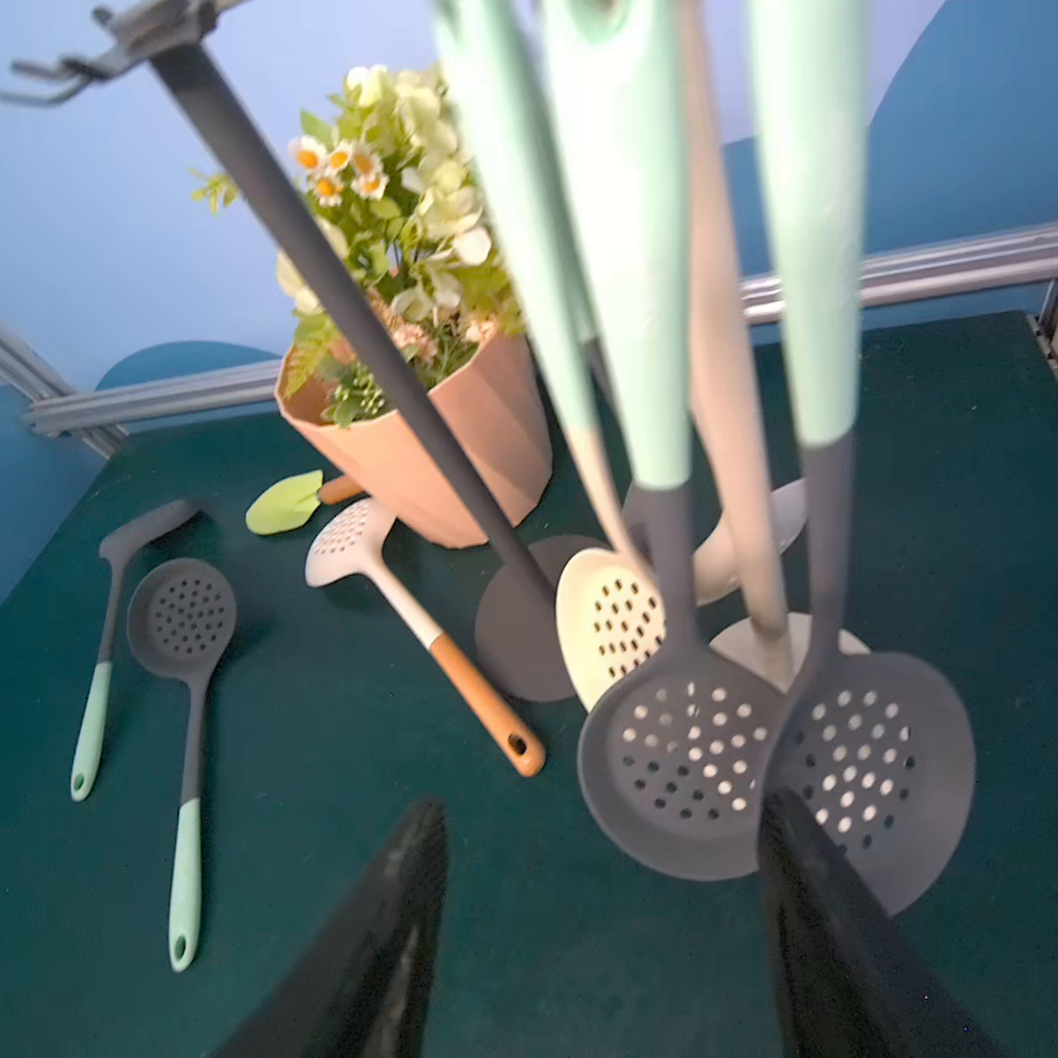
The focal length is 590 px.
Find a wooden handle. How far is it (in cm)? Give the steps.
Location: (515, 740)
Opposite edges: (437, 636), (539, 770)
Size in pixels = √((539 - 437)² + (770 - 636)²) = 168 px
Actual size ≈ 12.6 cm
Depth = focal length · actual size / size in pixels = 590 · 12.6 / 168 = 44.2 cm
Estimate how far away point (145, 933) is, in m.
0.437
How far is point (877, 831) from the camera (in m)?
0.255
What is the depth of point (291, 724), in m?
0.506
